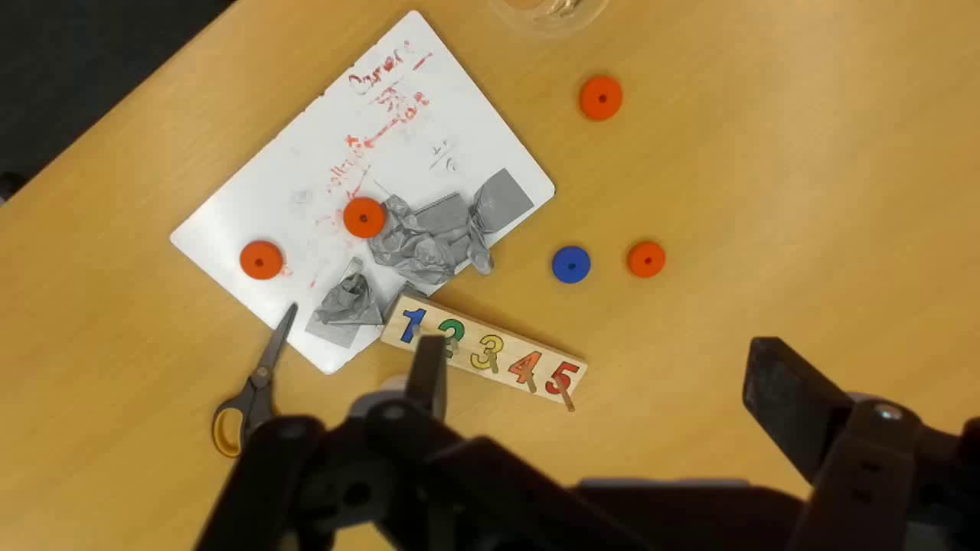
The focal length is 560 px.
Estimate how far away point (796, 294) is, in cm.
60.0
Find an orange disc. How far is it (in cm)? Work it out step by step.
Pixel: (363, 216)
Opposite edges: (344, 208), (382, 227)
Size in pixels = sqrt((382 - 344)^2 + (227 - 208)^2) = 42 px
Actual size ≈ 3.8 cm
Depth = focal length * actual size / size in pixels = 560 * 3.8 / 42 = 50.7 cm
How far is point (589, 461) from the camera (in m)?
0.67
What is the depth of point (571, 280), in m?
0.56
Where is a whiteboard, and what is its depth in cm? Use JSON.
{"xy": [253, 198], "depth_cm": 50.9}
